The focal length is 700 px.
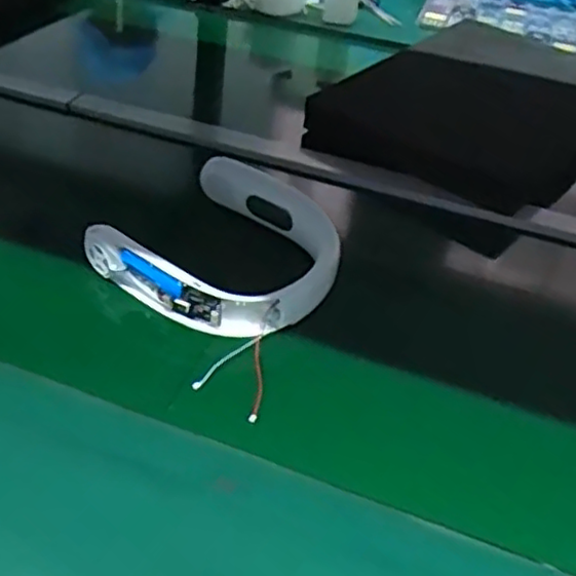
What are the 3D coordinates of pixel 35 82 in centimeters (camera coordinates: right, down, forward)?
(-49.0, -39.9, 132.2)

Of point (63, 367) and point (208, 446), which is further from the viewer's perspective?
point (63, 367)

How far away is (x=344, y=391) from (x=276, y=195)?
8.38 inches

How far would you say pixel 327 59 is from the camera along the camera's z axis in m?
1.21

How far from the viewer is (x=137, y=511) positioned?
18.75 inches

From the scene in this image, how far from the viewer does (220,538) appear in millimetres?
471

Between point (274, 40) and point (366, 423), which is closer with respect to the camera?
point (366, 423)

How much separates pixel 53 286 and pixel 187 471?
0.787 feet

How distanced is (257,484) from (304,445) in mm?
100

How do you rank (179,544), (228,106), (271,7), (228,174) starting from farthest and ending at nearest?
1. (228,106)
2. (271,7)
3. (228,174)
4. (179,544)

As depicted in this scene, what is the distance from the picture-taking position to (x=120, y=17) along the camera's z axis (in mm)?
1449

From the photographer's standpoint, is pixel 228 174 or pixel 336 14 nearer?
pixel 228 174

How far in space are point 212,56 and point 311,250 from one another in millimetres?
717

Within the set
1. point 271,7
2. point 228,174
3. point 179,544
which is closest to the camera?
point 179,544

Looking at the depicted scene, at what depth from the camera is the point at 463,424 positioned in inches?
24.06

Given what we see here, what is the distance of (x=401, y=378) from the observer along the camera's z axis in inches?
23.62

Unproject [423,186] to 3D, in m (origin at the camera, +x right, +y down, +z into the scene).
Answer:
(0.173, -0.131, 0.913)

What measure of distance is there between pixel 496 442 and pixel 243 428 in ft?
0.71

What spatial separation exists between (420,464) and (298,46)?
32.52 inches

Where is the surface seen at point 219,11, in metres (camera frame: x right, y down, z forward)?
(-0.120, -0.482, 1.210)

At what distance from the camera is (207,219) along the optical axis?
92.1 centimetres

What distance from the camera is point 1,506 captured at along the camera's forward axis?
0.46 m

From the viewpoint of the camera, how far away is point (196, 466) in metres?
0.50
